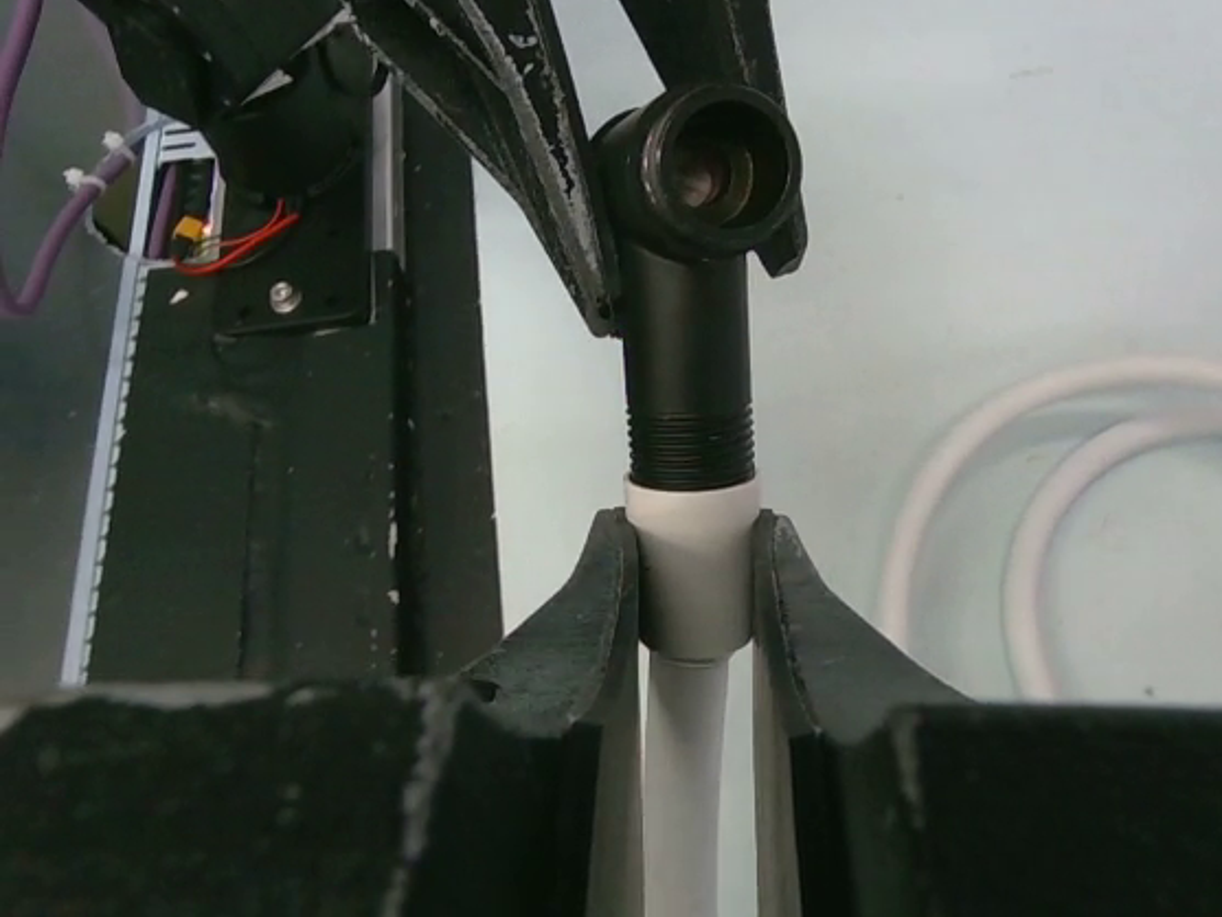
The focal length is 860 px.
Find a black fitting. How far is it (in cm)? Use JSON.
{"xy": [698, 165], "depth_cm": 11.8}
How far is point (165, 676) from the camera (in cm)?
32.8
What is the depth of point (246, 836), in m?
0.031
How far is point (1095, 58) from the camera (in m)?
0.484
